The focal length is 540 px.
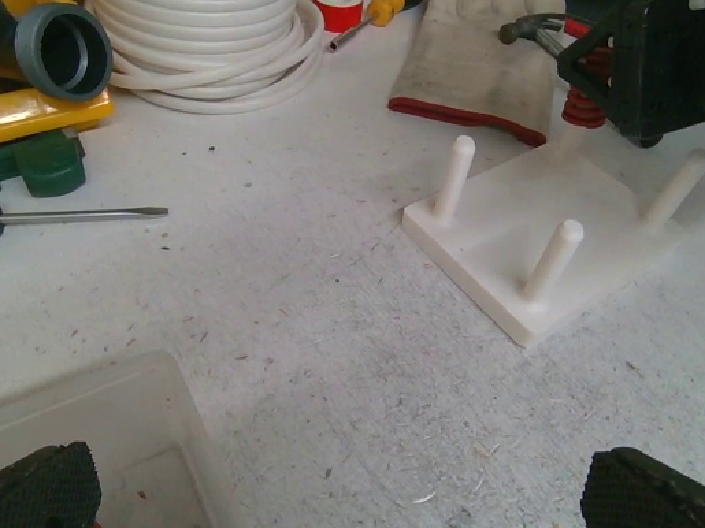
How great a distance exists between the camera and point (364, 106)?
45.2cm

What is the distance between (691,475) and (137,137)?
413 mm

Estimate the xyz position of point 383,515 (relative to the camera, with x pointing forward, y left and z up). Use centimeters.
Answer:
(24.3, -1.5, -11.7)

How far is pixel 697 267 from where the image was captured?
1.208 feet

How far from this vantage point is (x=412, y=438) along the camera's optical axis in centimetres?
26.9

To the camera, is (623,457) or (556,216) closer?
(623,457)

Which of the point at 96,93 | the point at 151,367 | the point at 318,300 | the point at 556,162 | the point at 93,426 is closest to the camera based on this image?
the point at 93,426

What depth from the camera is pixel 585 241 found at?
356 millimetres

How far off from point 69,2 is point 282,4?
0.151m

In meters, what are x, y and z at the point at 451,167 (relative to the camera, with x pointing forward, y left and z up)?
(0.319, -0.058, 0.057)

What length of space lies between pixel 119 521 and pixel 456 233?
0.812 ft

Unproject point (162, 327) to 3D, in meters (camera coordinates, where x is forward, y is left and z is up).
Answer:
(0.296, 0.107, -0.036)

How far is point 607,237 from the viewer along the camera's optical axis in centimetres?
36.1

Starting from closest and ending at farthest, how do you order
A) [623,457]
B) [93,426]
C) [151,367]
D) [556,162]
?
[623,457] < [93,426] < [151,367] < [556,162]

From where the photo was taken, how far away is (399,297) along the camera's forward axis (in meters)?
0.326

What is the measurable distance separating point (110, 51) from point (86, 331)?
0.188 metres

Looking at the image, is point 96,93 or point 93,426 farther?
point 96,93

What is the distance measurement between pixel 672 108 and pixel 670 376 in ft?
0.491

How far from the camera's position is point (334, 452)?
0.852 feet

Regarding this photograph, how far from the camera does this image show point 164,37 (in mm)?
390

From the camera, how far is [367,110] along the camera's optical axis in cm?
45.0

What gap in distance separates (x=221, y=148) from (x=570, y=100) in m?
0.244

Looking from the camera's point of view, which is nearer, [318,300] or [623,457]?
[623,457]
